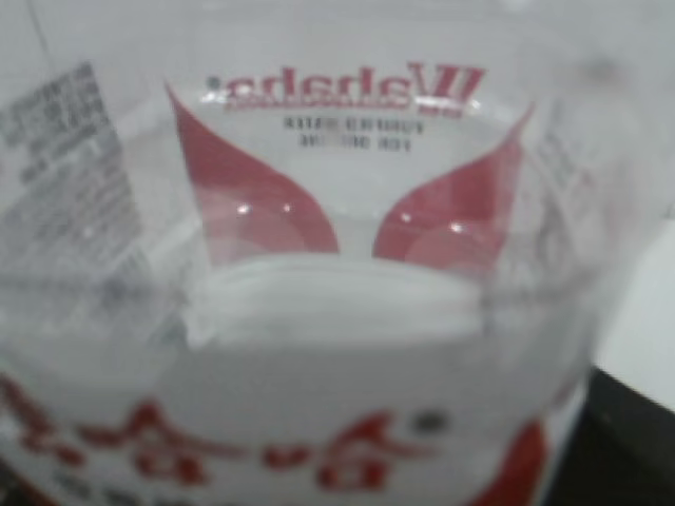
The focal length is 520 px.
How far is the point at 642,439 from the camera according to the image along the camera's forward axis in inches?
2.73

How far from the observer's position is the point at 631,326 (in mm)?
228

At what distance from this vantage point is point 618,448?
0.226ft

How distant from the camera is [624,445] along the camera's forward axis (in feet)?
0.225

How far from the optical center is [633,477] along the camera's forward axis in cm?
6.5

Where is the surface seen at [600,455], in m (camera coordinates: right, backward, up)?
(0.036, -0.073, -0.031)

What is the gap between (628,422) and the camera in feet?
0.243

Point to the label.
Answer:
(280,216)

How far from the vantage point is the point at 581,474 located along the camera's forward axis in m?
0.079

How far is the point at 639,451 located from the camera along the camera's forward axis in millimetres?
66
